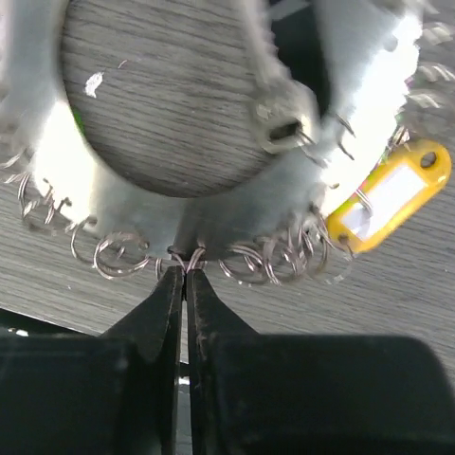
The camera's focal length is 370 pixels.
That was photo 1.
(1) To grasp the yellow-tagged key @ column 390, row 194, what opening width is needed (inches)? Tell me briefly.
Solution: Something like 0.8 inches.
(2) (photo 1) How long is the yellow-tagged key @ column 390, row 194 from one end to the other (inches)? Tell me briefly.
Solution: Looks like 1.9 inches.
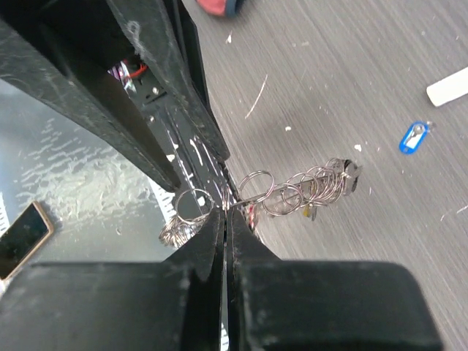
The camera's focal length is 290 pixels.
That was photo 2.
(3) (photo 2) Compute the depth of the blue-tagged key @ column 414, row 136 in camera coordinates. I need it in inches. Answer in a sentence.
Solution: The camera is 15.6 inches from the blue-tagged key @ column 414, row 136.
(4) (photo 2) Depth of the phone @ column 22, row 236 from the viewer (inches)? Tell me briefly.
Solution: Roughly 22.3 inches.
